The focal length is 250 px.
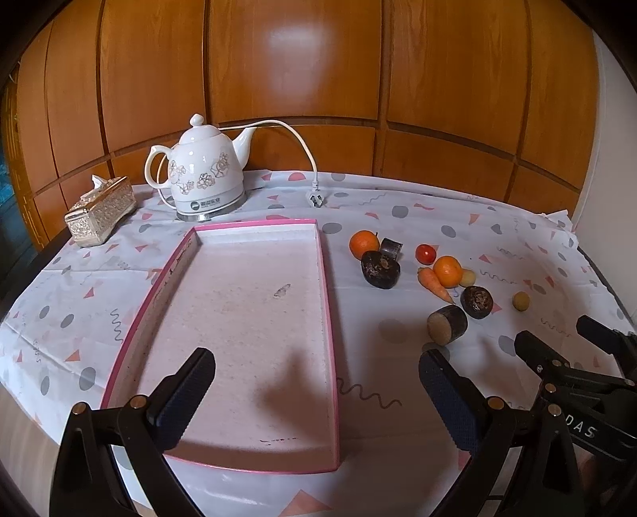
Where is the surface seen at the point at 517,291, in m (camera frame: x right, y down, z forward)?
(0.307, 0.021, 0.281)

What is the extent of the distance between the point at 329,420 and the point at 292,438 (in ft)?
0.098

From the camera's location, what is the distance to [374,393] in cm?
17.6

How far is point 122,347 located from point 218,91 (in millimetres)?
523

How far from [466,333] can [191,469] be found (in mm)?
283

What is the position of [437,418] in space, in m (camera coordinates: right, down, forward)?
(0.097, 0.113, 0.155)

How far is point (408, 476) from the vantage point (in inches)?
4.76

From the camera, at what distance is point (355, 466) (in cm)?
13.1

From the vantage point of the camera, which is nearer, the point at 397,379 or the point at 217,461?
the point at 217,461

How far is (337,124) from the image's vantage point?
0.445 m

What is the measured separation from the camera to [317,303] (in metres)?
0.251

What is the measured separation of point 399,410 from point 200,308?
217 mm

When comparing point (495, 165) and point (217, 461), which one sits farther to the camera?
point (495, 165)

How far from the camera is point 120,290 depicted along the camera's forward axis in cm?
26.5

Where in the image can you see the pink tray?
(330, 318)

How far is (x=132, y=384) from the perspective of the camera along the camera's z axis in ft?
0.530

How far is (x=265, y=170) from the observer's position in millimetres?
503
